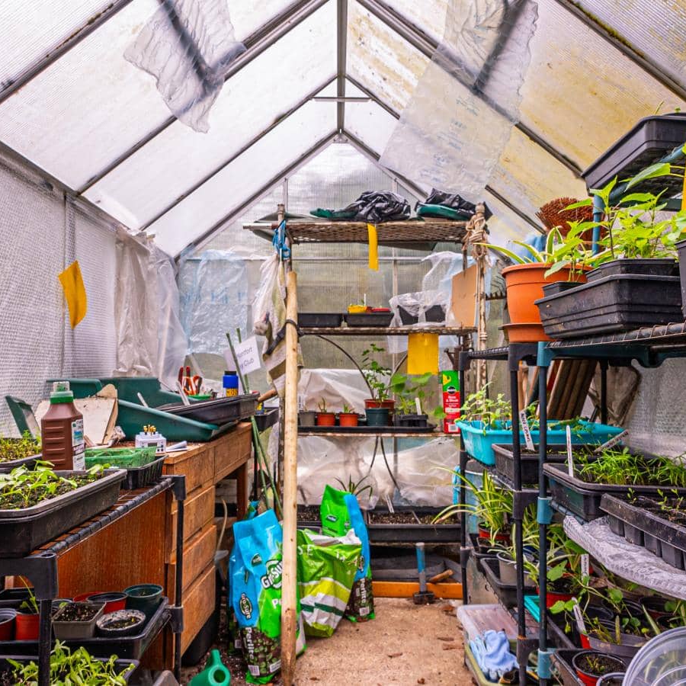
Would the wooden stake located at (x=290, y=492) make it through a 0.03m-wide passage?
No.
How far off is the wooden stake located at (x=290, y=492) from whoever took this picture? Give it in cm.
Its depth is about 270.0cm.
